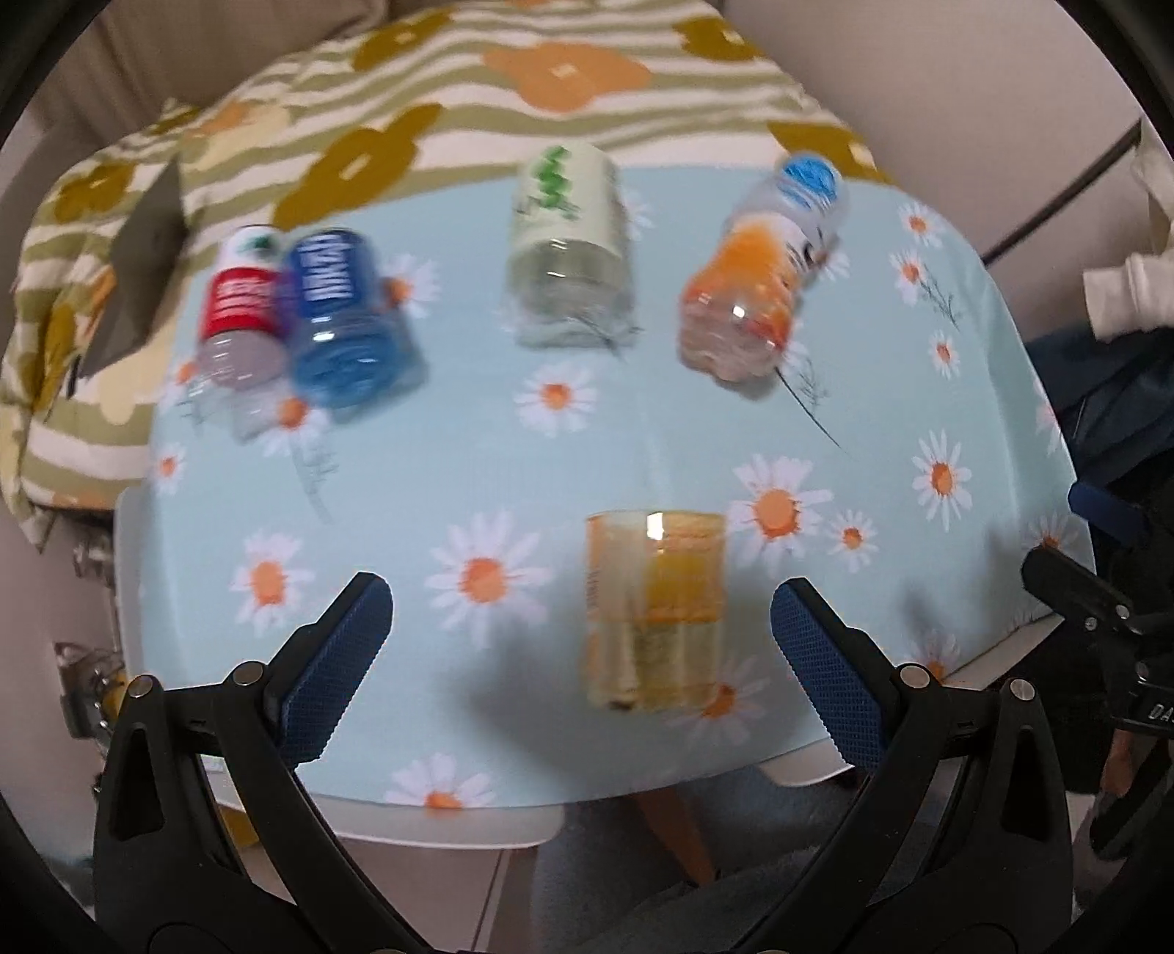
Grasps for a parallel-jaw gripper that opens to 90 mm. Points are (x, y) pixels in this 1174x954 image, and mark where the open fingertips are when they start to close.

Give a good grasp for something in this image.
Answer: [[561, 610], [732, 606]]

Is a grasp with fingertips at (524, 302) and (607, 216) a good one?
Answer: No

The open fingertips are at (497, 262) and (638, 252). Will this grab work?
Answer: Yes

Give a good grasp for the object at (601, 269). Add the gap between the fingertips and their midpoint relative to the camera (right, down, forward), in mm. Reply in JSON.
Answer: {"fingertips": [[495, 234], [639, 230]], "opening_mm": 81, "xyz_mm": [-9, -122, 233]}

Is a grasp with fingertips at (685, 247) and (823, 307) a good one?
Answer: Yes

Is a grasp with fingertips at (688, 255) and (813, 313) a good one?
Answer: Yes

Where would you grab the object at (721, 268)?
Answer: [[711, 216], [823, 283]]

